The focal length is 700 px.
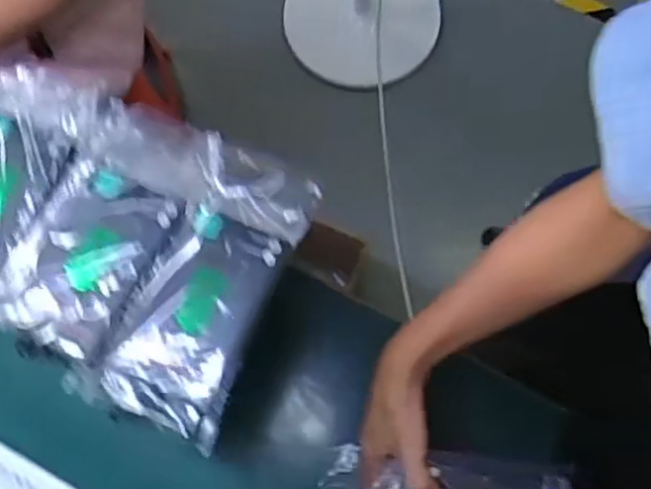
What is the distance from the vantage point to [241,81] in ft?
6.330

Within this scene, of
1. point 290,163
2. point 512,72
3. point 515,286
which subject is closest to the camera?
point 515,286

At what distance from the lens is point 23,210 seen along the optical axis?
536 millimetres

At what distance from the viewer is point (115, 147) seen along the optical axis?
1.878 ft

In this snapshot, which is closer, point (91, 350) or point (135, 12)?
point (91, 350)

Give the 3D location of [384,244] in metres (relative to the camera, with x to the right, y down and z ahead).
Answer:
(0.210, 0.002, 2.488)

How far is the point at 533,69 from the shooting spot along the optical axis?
6.030ft

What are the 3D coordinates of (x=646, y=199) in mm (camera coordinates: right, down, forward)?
(196, -28, 426)

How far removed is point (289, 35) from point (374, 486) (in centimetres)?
113.9

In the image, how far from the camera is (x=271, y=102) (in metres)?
2.031

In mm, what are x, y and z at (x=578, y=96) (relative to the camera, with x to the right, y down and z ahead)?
(703, -411, 1938)

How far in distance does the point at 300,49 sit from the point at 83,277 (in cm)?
111.3

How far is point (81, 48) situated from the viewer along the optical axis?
37.77 inches

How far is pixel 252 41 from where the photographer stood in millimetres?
2093

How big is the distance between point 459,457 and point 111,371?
0.287m

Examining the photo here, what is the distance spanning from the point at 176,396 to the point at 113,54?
0.678 metres

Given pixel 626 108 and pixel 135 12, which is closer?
pixel 626 108

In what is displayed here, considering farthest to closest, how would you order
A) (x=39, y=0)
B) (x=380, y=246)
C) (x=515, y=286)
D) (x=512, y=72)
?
1. (x=380, y=246)
2. (x=512, y=72)
3. (x=39, y=0)
4. (x=515, y=286)

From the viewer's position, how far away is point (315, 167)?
227.2 cm

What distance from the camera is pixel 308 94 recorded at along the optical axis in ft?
6.814

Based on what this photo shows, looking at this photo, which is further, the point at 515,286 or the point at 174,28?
the point at 174,28

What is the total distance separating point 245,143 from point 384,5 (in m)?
0.651

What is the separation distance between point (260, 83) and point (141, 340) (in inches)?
61.85
